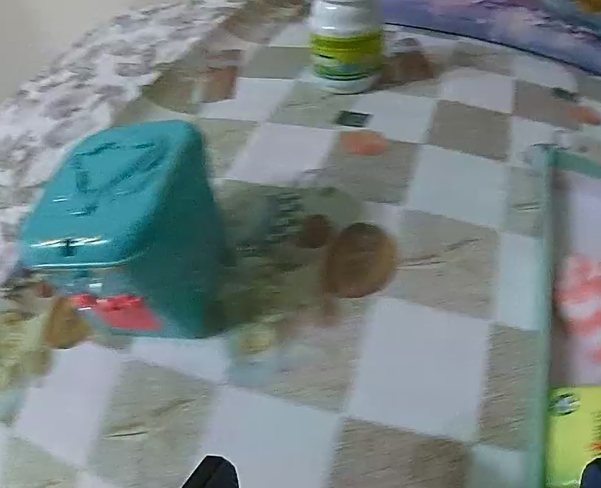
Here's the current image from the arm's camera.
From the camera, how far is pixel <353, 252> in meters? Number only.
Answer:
0.251
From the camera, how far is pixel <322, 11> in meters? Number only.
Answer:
0.309
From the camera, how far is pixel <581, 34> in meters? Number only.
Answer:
0.368
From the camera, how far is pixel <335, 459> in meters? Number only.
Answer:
0.179
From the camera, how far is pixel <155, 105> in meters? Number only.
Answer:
0.361
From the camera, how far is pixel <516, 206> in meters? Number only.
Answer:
0.262
